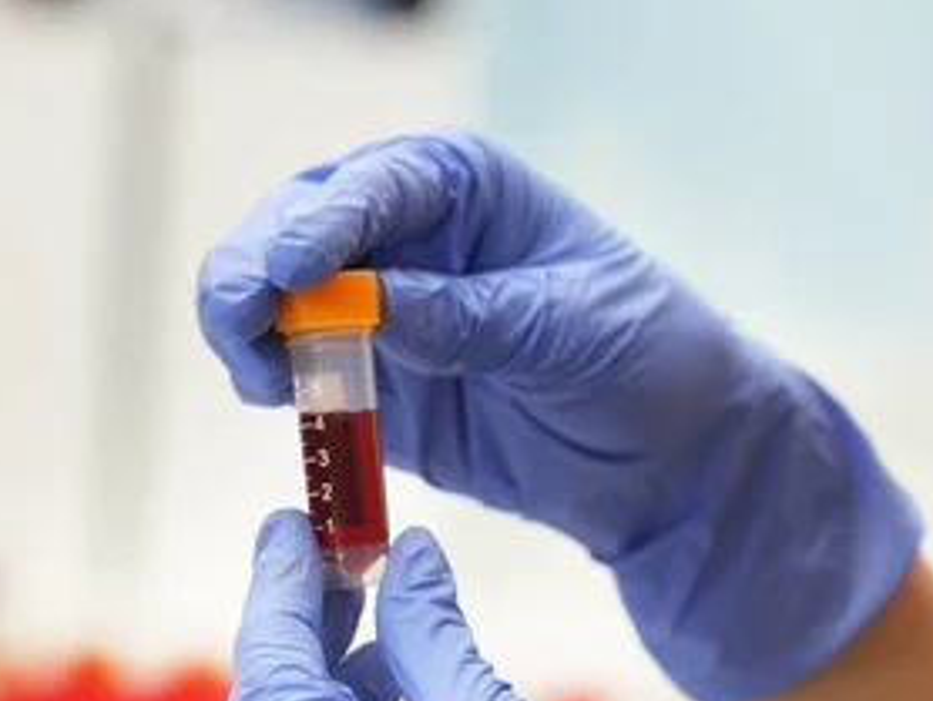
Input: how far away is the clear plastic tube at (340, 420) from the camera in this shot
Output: 62.9 centimetres, roughly.
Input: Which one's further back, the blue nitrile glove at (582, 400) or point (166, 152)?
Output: I think point (166, 152).
